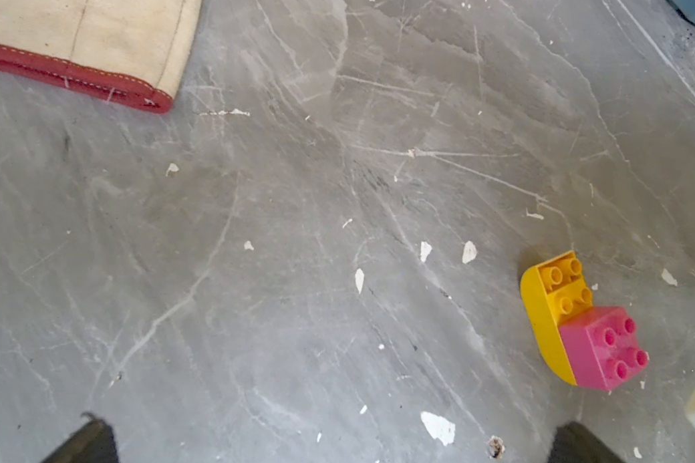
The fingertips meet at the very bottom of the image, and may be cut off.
Are my finger tips less than 0.09 m off from the pink brick at (605, 357)? True or false?
False.
